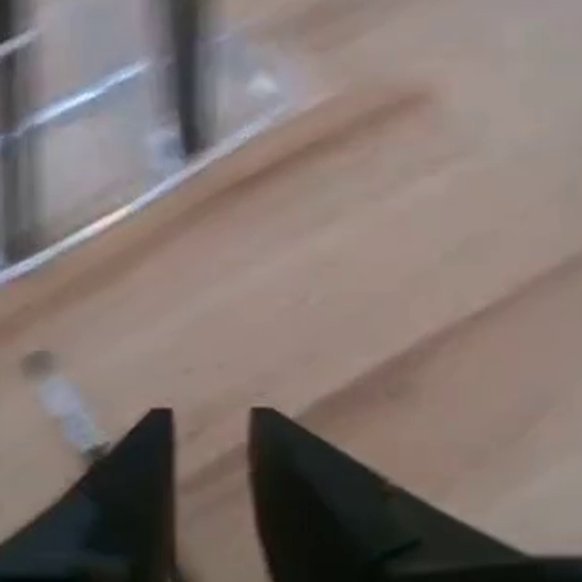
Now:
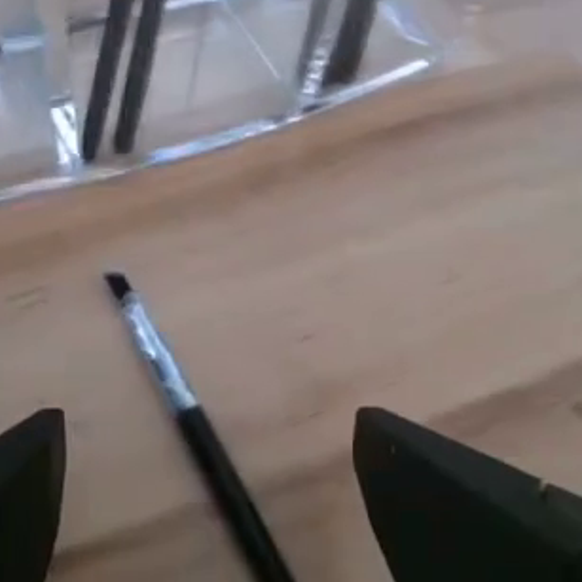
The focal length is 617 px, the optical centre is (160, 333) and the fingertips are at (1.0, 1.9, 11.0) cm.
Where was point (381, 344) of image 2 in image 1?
[251, 363]
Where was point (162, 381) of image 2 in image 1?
[78, 429]
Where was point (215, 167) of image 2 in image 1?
[111, 242]
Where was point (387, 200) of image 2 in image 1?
[250, 241]
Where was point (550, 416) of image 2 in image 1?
[376, 402]
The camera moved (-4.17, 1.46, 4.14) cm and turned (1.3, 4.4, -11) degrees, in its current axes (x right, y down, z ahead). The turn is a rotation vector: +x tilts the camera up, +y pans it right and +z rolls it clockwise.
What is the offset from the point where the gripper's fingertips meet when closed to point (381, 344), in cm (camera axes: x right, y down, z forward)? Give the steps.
Same point in image 1: (251, 363)
Lens distortion: small
Corrected for the turn = (251, 363) rotated by (-1.3, -4.4, 11) degrees = (195, 389)
Parallax in x = 195 - 381 = -186 px
Pixels from centre = 195 - 160 = 35 px
Depth = (focal length * move right - pixels from centre * move ahead) / parallax = (617 * (-4.17) - 35 * 4.14) / (-186) = (-2572.89 - 144.9) / (-186) = -2717.79 / (-186) = 14.6 cm
Right of the camera = (x - centre x) * depth / focal length = (381 - 160) * 14.6 / 617 = 5.2 cm
Down from the camera = (y - centre y) * depth / focal length = (344 - 333) * 14.6 / 617 = 0.3 cm
From the fingertips = (right, down, depth) - fingertips = (5.2, 0.3, 14.6) - (1.0, 1.9, 11.0) = (4.2, -1.6, 3.6) cm
Between the fingers? no
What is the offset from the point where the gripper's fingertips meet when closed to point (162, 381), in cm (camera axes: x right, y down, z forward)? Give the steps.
Same point in image 1: (78, 429)
Lens distortion: small
Corrected for the turn = (78, 429) rotated by (-1.3, -4.4, 11) degrees = (11, 422)
Parallax in x = 11 - 162 = -151 px
Pixels from centre = 11 - 160 = -149 px
Depth = (focal length * move right - pixels from centre * move ahead) / parallax = (617 * (-4.17) - (-149) * 4.14) / (-151) = (-2572.89 - (-616.86)) / (-151) = -1956.03 / (-151) = 13.0 cm
Right of the camera = (x - centre x) * depth / focal length = (162 - 160) * 13.0 / 617 = 0.0 cm
Down from the camera = (y - centre y) * depth / focal length = (381 - 333) * 13.0 / 617 = 1.0 cm
From the fingertips = (right, down, depth) - fingertips = (0.0, 1.0, 13.0) - (1.0, 1.9, 11.0) = (-1.0, -0.9, 2.0) cm
Between the fingers? no
